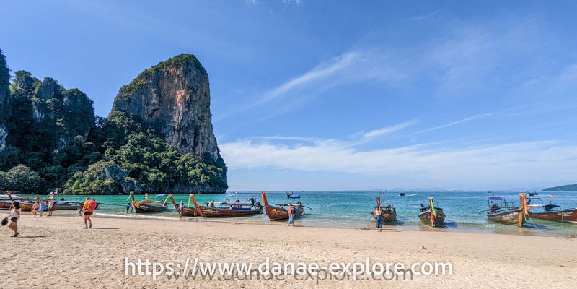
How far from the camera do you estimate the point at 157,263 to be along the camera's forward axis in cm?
671

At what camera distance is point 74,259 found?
6.71 meters

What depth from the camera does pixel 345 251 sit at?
358 inches

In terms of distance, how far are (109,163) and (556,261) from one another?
76692 millimetres

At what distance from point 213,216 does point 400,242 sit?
17.8m

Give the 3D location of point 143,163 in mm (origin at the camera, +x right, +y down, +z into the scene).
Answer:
(-44156, 5836, 75375)

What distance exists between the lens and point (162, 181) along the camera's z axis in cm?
7362

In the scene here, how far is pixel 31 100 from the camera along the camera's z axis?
233 ft

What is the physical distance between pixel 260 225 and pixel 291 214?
2593mm

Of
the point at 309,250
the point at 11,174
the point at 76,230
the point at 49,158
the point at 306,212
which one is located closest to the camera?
the point at 309,250

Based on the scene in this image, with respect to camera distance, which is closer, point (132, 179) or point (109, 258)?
point (109, 258)

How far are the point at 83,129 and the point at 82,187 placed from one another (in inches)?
1035

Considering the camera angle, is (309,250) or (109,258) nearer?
(109,258)

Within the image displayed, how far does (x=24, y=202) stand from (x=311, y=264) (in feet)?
111

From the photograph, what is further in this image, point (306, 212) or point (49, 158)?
point (49, 158)

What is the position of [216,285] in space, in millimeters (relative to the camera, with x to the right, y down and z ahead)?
(-1568, 3035, 5340)

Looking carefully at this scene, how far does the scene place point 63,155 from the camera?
6669 centimetres

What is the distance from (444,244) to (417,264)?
19.1 ft

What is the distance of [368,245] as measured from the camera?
36.2ft

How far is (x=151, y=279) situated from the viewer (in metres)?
5.52

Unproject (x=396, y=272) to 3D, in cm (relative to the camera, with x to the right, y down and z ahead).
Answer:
(288, 342, 660)

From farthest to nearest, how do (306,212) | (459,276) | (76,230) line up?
(306,212), (76,230), (459,276)

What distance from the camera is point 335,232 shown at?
51.0 feet
